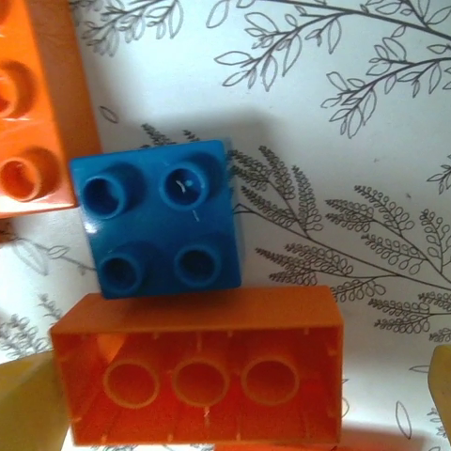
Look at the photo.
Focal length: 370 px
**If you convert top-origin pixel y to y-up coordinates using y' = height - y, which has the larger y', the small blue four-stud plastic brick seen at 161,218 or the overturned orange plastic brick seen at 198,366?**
the small blue four-stud plastic brick

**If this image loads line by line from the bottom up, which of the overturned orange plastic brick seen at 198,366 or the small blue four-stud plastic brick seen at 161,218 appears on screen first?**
the overturned orange plastic brick

